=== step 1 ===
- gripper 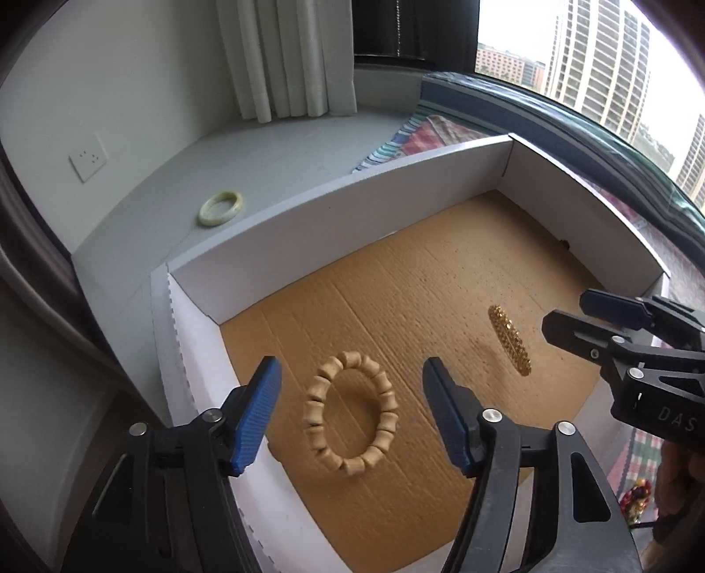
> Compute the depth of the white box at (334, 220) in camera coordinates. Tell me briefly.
253 mm, roughly.
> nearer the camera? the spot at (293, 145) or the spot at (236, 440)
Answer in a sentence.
The nearer one is the spot at (236, 440).
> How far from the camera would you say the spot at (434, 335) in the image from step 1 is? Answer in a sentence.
The spot at (434, 335) in the image from step 1 sits about 246 mm away.
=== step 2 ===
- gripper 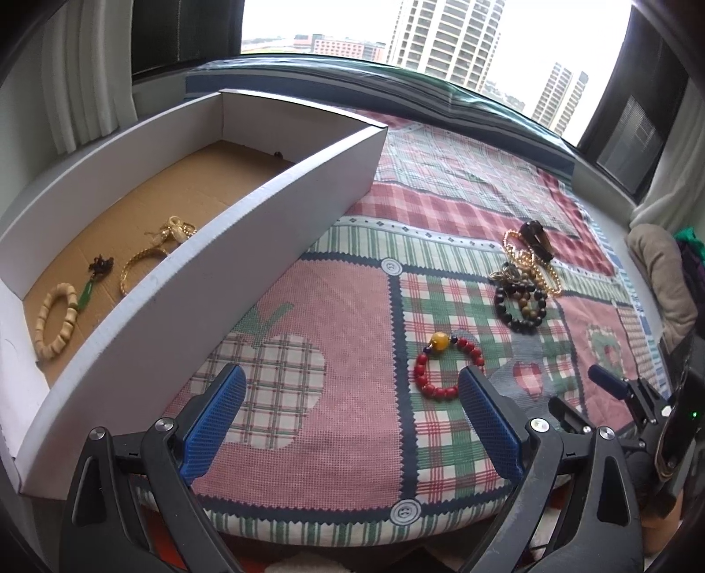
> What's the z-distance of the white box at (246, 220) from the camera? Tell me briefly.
Roughly 161 mm from the viewpoint.
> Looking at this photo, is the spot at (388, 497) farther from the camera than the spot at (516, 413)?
yes
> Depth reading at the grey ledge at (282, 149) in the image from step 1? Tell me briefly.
Roughly 494 mm from the viewpoint.
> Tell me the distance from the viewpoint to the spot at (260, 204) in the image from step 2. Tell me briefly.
Close to 165 mm.
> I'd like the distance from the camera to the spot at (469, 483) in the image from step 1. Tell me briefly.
About 167 mm from the camera.
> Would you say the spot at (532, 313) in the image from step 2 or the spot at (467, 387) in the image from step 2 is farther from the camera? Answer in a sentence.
The spot at (532, 313) in the image from step 2 is the farther one.
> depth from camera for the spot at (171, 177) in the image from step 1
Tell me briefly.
Maybe 498 mm.
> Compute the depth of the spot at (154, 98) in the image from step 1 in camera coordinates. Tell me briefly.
Approximately 420 mm.
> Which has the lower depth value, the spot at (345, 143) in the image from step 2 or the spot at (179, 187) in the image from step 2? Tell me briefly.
the spot at (345, 143) in the image from step 2
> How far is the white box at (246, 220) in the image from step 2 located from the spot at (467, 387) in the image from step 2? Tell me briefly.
Around 156 mm, point to point.
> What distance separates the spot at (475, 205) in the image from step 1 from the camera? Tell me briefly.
About 349 mm from the camera.
